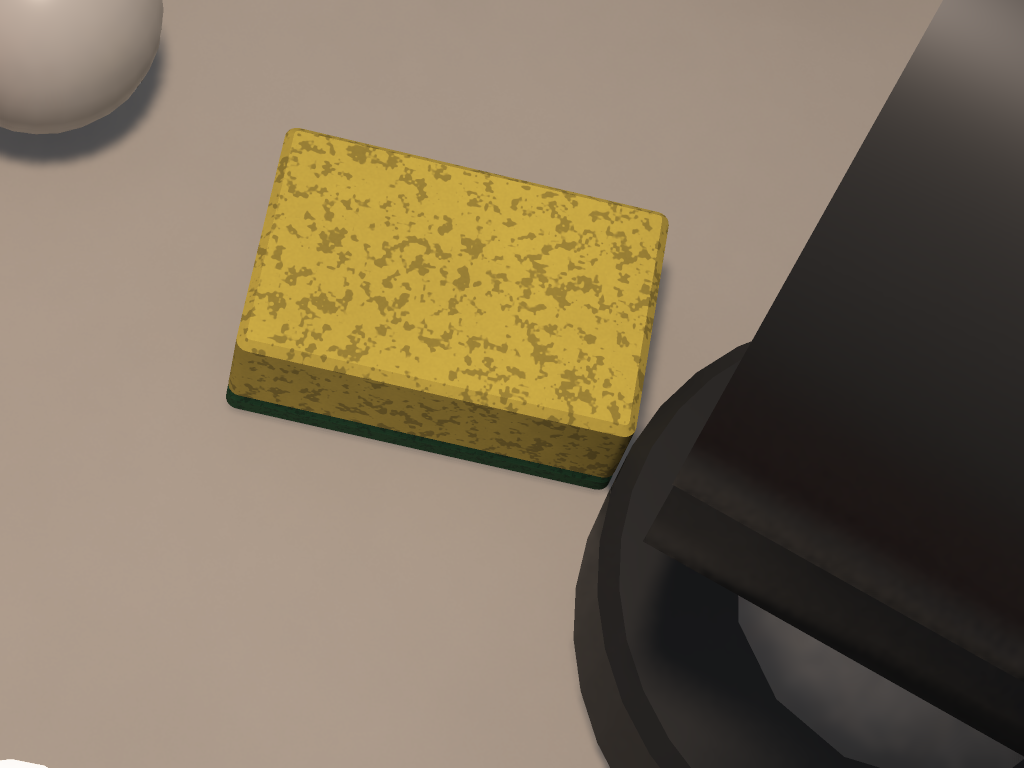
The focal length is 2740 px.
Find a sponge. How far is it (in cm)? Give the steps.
Pixel: (449, 310)
Edge pixels: (254, 265), (647, 354)
Apparent size = sqrt((647 - 254)**2 + (354 - 265)**2) = 403 px
Physical size ~ 9.0 cm
Distance = focal length * physical size / apparent size = 2740 * 9.0 / 403 = 61.2 cm
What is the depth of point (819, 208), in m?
0.681
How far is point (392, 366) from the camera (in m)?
0.605
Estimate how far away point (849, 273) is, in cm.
30.6
